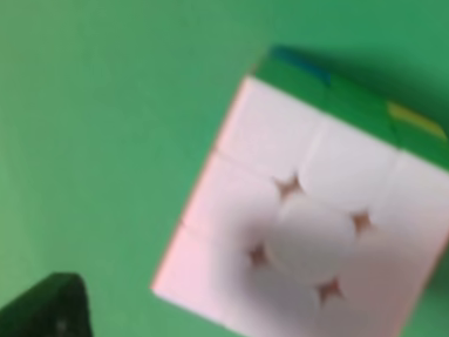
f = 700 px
TCP to the cube at <314, 227> along tool axis - 3.7 cm
